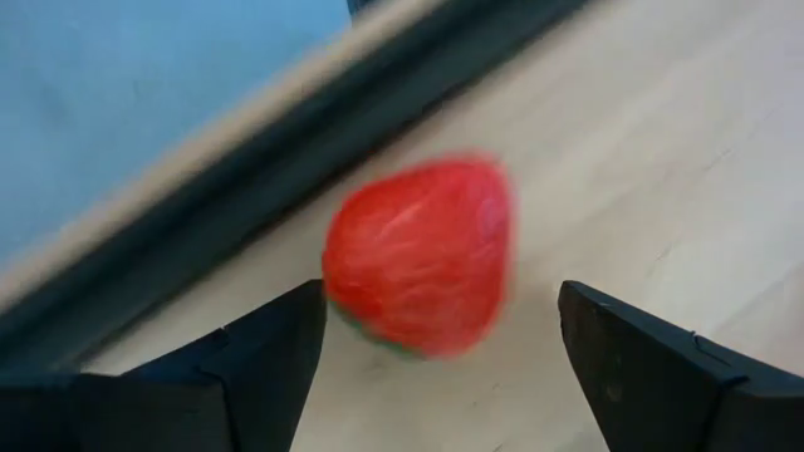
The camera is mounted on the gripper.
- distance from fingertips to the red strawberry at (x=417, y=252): 2.0 cm
